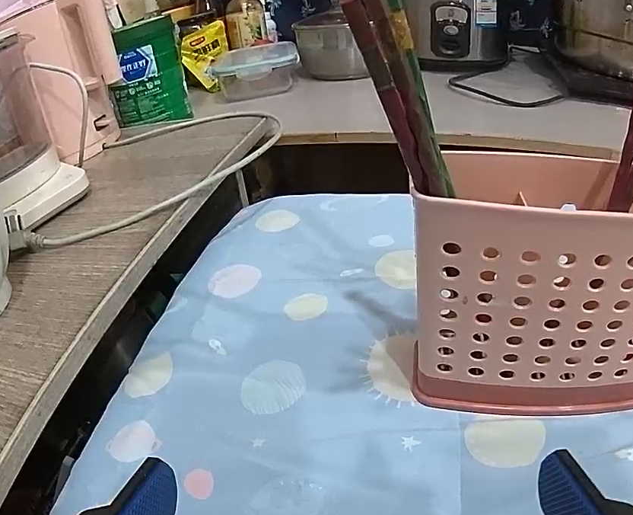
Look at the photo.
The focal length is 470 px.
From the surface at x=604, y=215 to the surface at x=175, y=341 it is 314 mm.
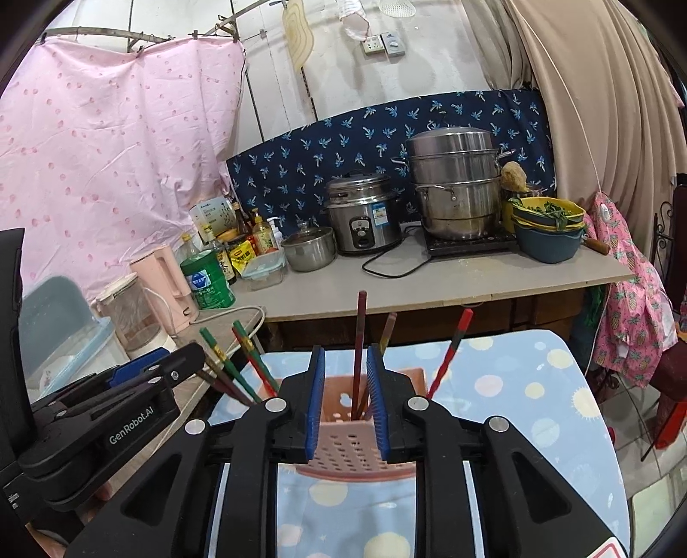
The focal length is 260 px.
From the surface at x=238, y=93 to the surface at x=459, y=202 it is 1136 mm.
